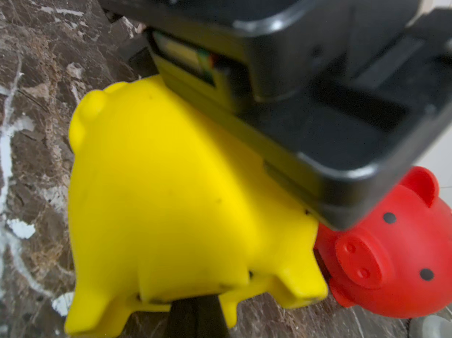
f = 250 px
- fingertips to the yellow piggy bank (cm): 4
